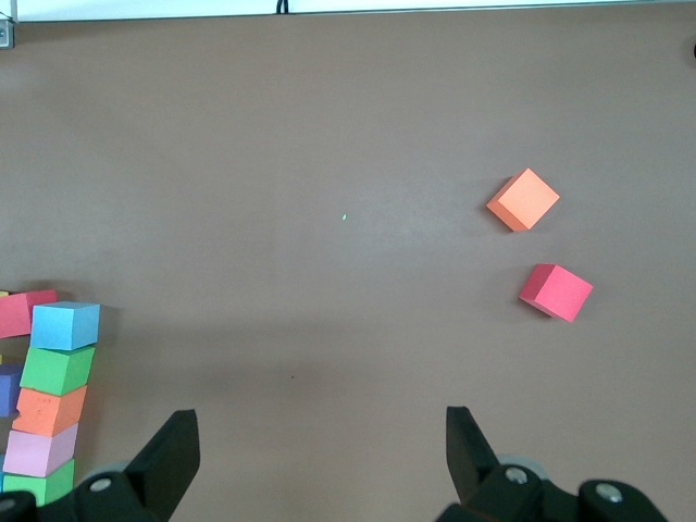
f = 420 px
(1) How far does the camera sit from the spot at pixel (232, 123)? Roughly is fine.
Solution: around 65 cm
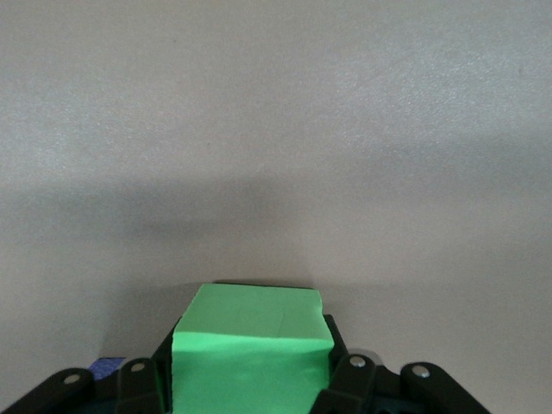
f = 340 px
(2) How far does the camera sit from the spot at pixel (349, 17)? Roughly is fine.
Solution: around 15 cm
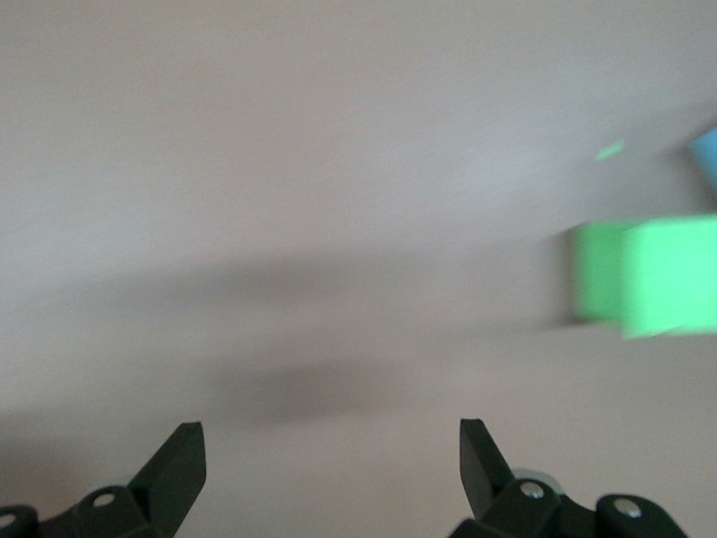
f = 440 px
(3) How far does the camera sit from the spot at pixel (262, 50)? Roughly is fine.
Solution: around 27 cm
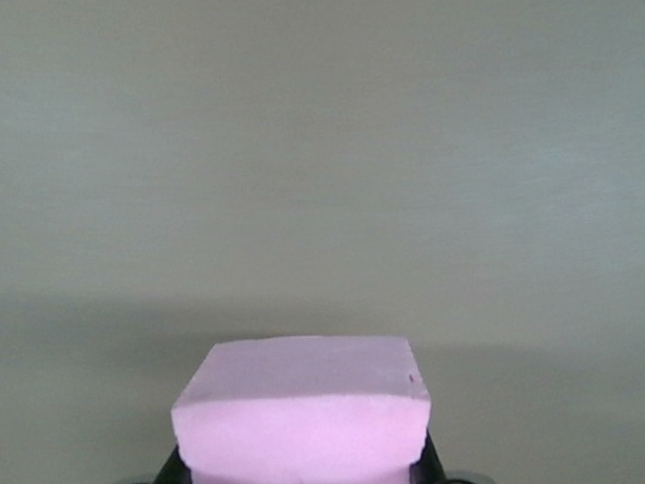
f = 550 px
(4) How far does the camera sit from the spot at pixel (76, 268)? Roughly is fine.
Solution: around 28 cm
